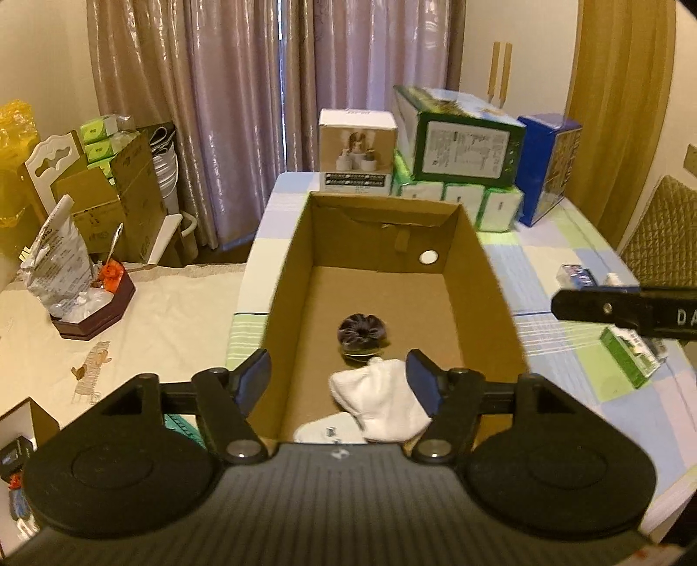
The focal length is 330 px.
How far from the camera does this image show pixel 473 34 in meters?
1.021

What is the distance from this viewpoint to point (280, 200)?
26.27 inches

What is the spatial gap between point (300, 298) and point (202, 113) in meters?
1.362

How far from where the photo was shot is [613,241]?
923 millimetres

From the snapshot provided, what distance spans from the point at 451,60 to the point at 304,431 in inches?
62.84

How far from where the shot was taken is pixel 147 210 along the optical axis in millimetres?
1060

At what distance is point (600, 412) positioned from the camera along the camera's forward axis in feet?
0.991

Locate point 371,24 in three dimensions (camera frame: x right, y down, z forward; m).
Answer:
(0.137, -1.099, 1.103)

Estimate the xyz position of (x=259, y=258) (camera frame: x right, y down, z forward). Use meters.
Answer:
(-0.133, -0.030, 0.527)

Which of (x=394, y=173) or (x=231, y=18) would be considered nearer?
(x=394, y=173)

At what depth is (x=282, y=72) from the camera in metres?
1.246

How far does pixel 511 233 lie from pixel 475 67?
950 mm

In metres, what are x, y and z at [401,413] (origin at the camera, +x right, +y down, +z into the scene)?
(0.060, 0.135, 0.298)

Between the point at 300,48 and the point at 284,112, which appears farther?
the point at 284,112

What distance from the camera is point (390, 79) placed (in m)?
1.286

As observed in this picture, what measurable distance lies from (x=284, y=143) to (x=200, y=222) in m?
0.626

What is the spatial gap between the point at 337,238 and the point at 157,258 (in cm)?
88.3

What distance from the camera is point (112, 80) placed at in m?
1.153

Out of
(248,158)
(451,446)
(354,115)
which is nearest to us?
(451,446)

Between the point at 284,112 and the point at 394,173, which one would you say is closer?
the point at 394,173

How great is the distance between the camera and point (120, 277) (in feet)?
2.592

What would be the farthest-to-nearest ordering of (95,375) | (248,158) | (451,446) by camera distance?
1. (248,158)
2. (95,375)
3. (451,446)

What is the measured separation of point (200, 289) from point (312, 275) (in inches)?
19.65
